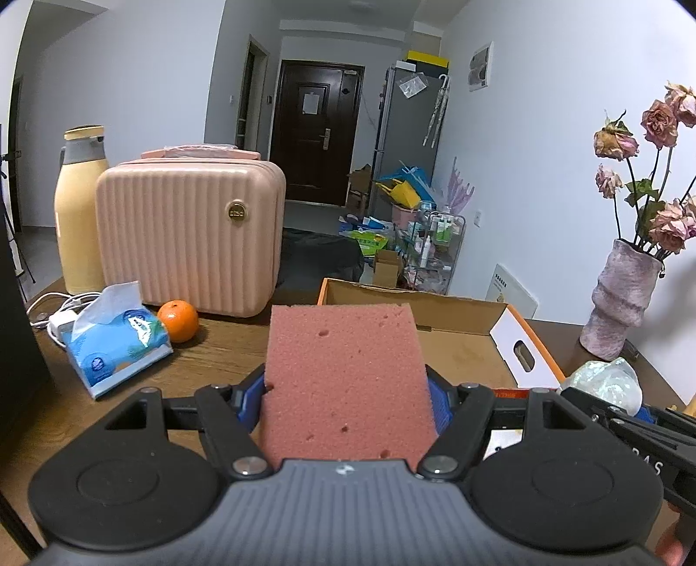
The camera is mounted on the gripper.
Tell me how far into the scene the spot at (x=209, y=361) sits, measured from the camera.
I'd say 402 millimetres.
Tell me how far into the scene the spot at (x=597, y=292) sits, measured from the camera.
I'd say 523 millimetres.
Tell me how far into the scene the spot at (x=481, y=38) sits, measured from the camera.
I'd say 1652 millimetres.
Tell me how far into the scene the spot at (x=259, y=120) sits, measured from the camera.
I'd say 3562 millimetres.
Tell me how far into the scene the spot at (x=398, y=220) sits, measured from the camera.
I'd say 2697 millimetres.
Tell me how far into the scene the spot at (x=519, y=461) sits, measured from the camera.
I'd say 55 millimetres.
